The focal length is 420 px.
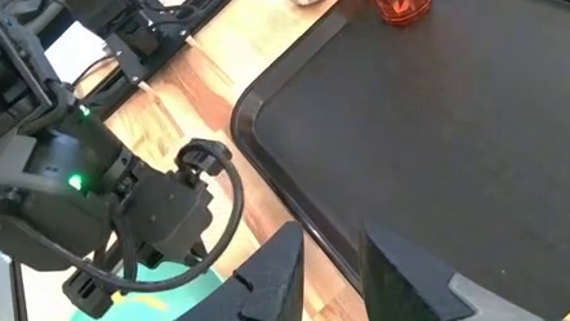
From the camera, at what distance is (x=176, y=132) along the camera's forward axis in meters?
0.610

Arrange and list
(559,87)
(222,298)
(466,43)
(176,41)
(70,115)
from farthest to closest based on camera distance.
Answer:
(176,41) → (466,43) → (559,87) → (70,115) → (222,298)

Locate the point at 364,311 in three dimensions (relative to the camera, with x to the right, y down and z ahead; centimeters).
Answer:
(6.8, 13.0, 35.6)

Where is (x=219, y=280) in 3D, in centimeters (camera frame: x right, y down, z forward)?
(-6.8, 12.6, 43.8)

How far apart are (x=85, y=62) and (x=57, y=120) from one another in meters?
0.651

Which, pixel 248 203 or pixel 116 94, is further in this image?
pixel 116 94

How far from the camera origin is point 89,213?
0.868 ft

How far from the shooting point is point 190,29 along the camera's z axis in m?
0.708

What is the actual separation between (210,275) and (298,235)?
0.377m

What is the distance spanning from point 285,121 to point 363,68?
11.1 centimetres

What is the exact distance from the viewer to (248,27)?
2.135ft

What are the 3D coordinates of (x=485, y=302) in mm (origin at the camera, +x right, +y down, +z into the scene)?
(31, 22, 63)

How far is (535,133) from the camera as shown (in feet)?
1.170

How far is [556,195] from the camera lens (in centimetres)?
32.4

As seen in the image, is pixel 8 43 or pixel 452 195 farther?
pixel 452 195

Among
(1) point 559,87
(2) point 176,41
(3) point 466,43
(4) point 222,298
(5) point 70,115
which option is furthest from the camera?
(2) point 176,41

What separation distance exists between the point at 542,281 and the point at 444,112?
0.178 m

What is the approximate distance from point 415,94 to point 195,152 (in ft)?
0.767

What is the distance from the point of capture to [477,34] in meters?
0.436

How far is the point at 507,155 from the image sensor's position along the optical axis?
14.14 inches

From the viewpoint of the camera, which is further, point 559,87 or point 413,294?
point 559,87

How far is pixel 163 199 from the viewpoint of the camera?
0.331m

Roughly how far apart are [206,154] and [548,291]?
300 millimetres
